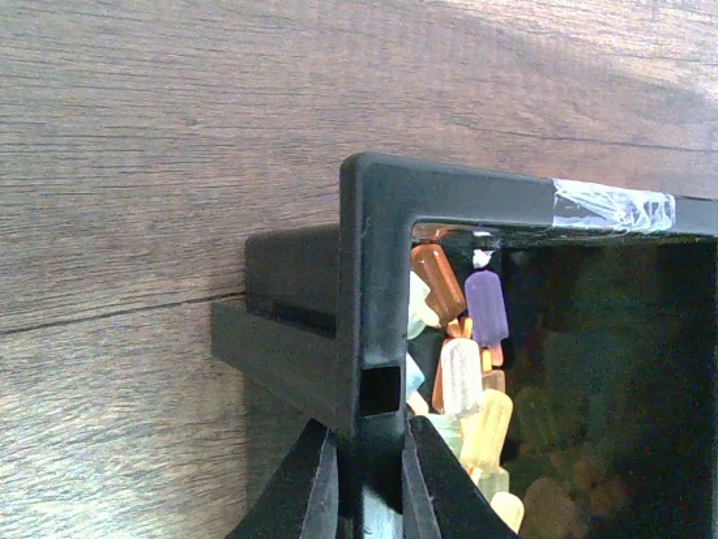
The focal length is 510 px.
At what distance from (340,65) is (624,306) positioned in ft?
0.381

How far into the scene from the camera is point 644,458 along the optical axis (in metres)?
0.153

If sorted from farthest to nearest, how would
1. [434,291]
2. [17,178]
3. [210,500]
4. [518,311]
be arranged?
[518,311] → [434,291] → [210,500] → [17,178]

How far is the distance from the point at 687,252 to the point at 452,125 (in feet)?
0.286

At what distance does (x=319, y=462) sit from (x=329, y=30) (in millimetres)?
133

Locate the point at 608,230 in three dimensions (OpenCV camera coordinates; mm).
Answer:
(52, -8, 104)

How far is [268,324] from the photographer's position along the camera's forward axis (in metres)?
0.113

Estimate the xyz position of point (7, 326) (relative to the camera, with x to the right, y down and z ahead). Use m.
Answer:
(-0.080, 0.013, 0.117)

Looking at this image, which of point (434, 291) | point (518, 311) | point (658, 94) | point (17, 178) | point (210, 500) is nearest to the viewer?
point (17, 178)

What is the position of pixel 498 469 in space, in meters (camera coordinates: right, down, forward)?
(0.051, 0.073, 0.188)

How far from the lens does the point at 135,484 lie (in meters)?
0.132

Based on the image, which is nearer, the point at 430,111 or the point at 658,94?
the point at 430,111

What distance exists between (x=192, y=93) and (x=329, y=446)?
0.339 feet

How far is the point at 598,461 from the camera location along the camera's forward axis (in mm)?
165

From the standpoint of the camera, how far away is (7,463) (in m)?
0.118

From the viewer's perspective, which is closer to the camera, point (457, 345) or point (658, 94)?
point (457, 345)

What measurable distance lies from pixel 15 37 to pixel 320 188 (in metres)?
0.084

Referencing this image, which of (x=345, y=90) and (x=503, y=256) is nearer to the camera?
(x=345, y=90)

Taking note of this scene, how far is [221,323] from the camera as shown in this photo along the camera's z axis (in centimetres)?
13.6

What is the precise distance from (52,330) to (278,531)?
93 mm

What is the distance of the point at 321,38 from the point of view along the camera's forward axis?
6.17 inches

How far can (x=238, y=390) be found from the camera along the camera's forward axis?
0.146 meters

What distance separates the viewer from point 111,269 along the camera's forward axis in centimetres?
12.8
